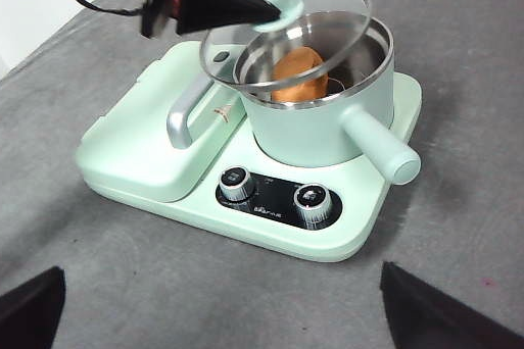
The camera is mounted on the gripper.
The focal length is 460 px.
Are my fingertips within 0.7 m of the potato at (298, 77)?
A: No B: Yes
B
